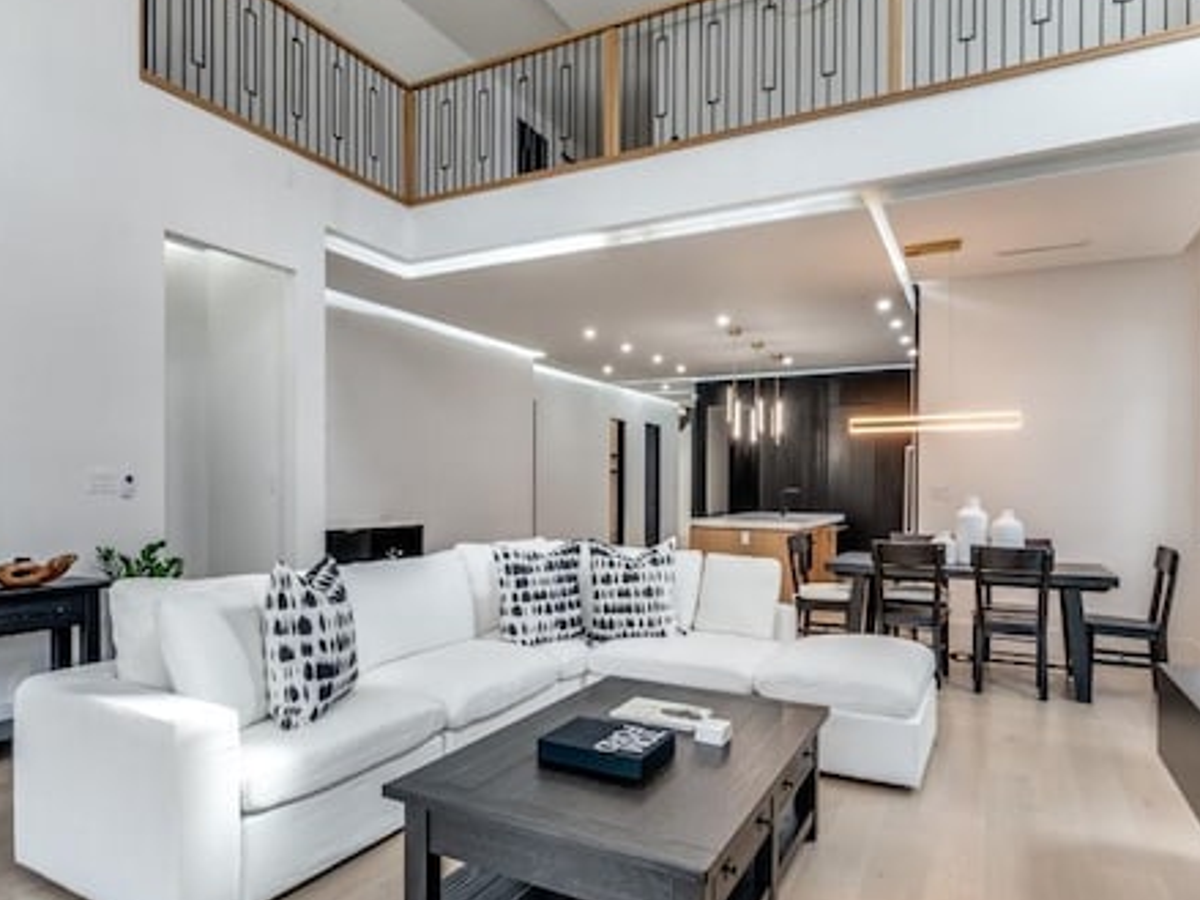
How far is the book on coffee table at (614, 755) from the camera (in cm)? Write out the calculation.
Edges: (538, 738), (670, 761)
Actual size ≈ 35.6 cm
Size in pixels = sqrt((670 - 538)^2 + (761 - 738)^2) = 134 px
Focal length ≈ 790 px
Depth = focal length * actual size / size in pixels = 790 * 35.6 / 134 = 209.9 cm
